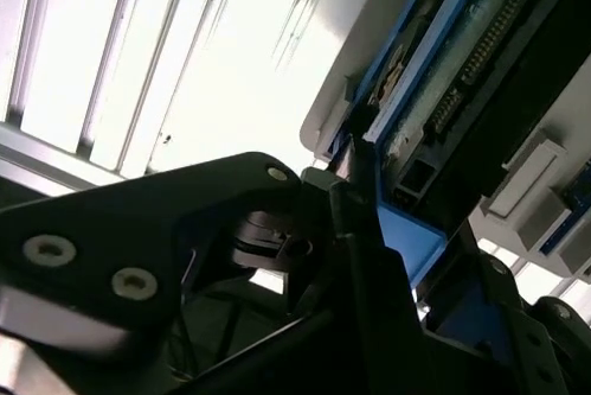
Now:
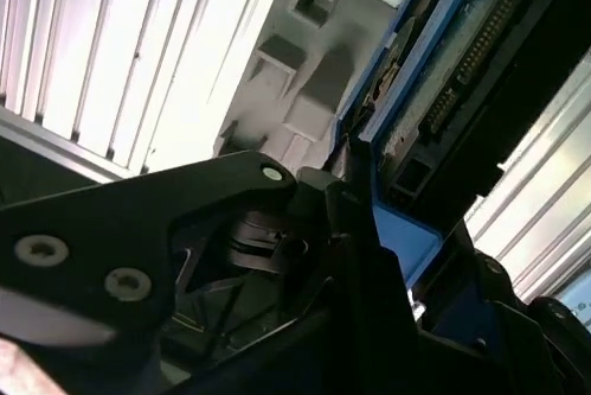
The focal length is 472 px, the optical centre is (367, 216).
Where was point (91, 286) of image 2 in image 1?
on the gripper
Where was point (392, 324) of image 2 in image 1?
on the gripper
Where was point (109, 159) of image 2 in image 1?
[83, 158]
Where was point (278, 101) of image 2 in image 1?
hidden
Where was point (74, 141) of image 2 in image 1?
[12, 127]
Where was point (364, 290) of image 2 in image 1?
on the gripper
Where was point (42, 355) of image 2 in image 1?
on the gripper
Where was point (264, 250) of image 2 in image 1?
on the gripper
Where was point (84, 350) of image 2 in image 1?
on the gripper
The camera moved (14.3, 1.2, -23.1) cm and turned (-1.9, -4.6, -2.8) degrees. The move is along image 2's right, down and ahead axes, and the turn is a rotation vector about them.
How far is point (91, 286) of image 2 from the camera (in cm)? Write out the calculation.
Match in image 1: it moves with the camera, so can't triangulate
Depth by eye: about 6.3 cm
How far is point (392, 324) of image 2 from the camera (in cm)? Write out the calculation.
Match in image 1: it moves with the camera, so can't triangulate
Depth by eye: about 7.8 cm
